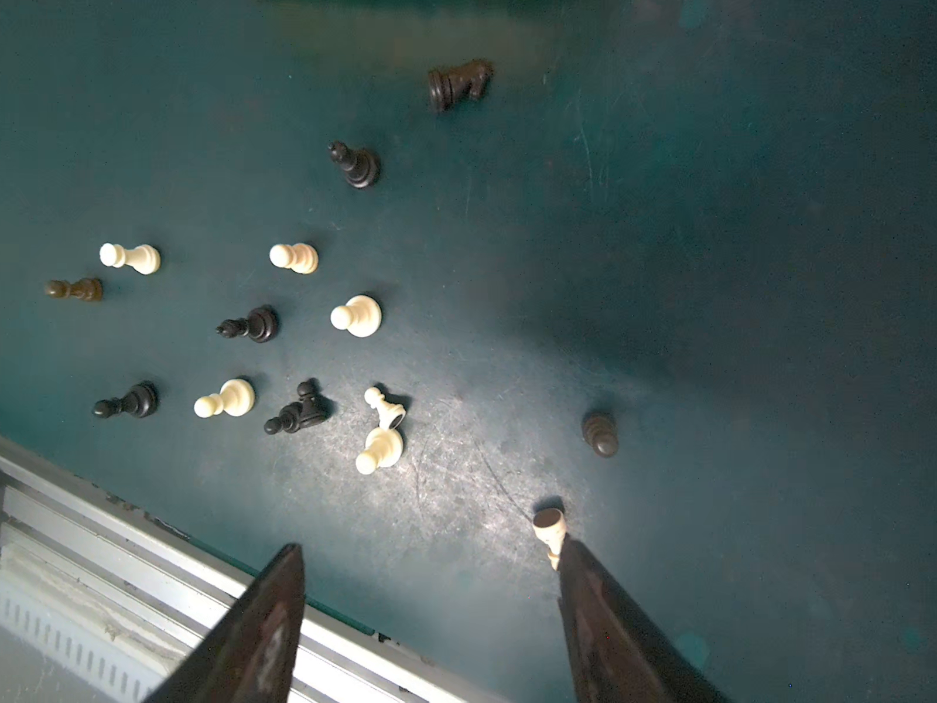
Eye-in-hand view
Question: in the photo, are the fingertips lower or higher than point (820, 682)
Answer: Higher

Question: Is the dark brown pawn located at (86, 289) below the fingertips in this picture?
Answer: No

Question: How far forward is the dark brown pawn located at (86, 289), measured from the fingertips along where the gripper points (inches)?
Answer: 7.4 inches

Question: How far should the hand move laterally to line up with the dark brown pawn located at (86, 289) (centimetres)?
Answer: Left by 22.5 centimetres

